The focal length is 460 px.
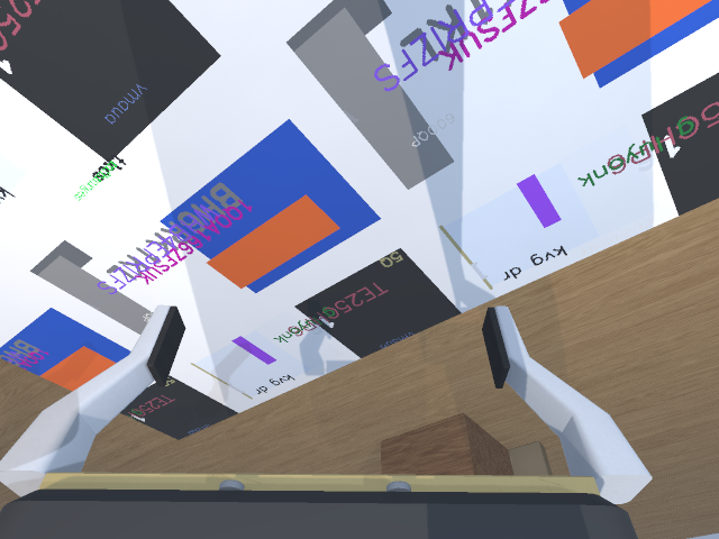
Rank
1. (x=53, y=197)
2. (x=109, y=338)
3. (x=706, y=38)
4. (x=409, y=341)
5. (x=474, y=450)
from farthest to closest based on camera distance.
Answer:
(x=474, y=450) > (x=409, y=341) > (x=109, y=338) > (x=53, y=197) > (x=706, y=38)

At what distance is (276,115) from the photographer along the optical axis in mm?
211

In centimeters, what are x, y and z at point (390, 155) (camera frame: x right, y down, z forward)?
(1.5, -5.5, 22.5)

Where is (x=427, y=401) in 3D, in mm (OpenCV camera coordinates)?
(299, 580, 2038)

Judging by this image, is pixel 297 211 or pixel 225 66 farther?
pixel 297 211

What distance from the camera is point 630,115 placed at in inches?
8.26

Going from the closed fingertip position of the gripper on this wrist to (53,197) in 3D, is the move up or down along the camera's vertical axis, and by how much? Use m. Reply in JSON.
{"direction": "up", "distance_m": 0.053}

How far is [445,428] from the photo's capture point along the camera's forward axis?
6.921ft

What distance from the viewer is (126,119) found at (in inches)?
8.41

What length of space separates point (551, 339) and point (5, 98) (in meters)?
1.787

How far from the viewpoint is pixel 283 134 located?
0.218m

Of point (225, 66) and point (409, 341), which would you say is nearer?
point (225, 66)

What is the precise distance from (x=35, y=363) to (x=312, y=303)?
224 millimetres

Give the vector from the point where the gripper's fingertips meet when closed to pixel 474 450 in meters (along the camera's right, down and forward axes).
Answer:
(0.506, 0.769, 1.859)

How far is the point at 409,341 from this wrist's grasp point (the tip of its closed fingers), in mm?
1635

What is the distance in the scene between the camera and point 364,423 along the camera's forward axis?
2.181 metres

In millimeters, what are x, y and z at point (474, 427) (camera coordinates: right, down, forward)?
(527, 722, 2122)

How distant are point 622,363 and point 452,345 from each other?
0.695 meters

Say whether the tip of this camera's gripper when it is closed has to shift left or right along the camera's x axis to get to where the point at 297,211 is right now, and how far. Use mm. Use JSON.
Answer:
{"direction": "left", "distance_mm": 25}

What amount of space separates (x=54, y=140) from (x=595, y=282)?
159.5 cm

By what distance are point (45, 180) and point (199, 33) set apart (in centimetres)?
11.8

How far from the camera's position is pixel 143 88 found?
203mm

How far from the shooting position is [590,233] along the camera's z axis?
0.257 meters

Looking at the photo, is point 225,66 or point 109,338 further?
point 109,338

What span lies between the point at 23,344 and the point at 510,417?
6.941ft

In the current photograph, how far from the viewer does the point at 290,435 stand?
226.4 centimetres

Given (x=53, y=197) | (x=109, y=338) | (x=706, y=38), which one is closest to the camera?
(x=706, y=38)
